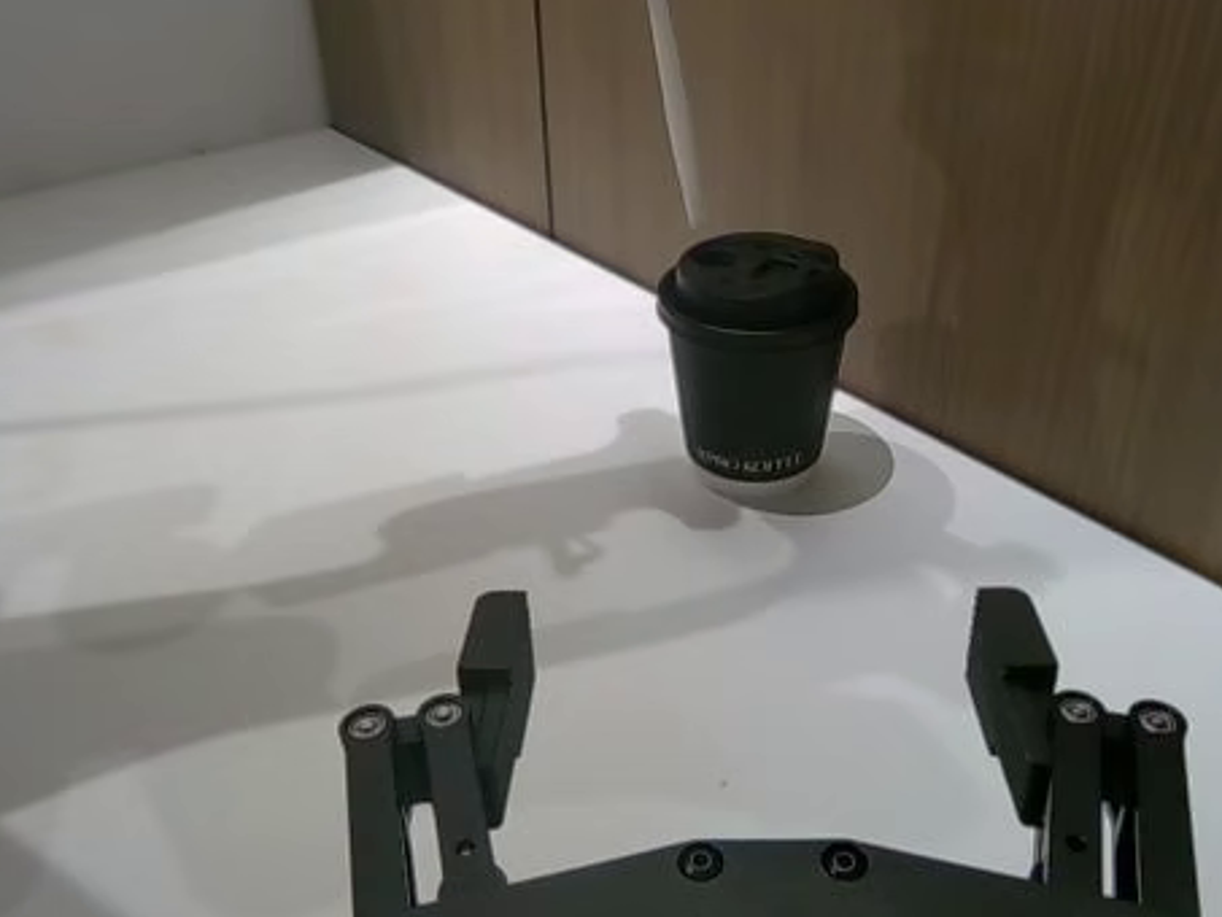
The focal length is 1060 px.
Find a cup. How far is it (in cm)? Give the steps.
Pixel: (756, 362)
Opposite edges: (756, 233), (756, 481)
Apparent size = 481 - 233 = 248 px
True size ≈ 11.4 cm
Distance from the camera = focal length × true size / apparent size = 1060 × 11.4 / 248 = 48.7 cm
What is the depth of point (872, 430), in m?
0.554
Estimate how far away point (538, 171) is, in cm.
75.6
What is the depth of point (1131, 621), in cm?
43.1
